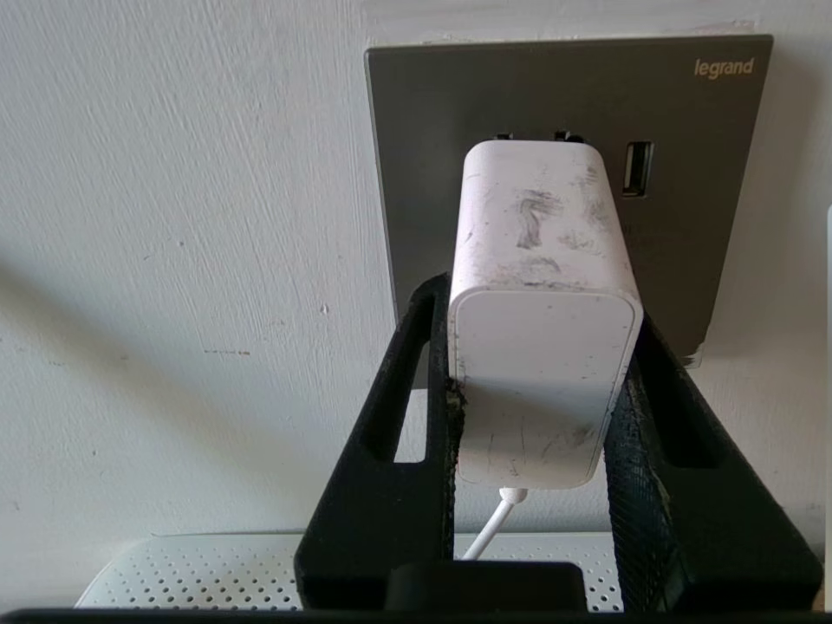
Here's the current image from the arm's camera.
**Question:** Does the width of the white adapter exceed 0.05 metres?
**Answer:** no

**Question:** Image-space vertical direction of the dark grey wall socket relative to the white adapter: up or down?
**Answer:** up

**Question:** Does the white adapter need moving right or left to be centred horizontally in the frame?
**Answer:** left

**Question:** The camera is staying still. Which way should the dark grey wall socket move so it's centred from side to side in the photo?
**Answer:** left

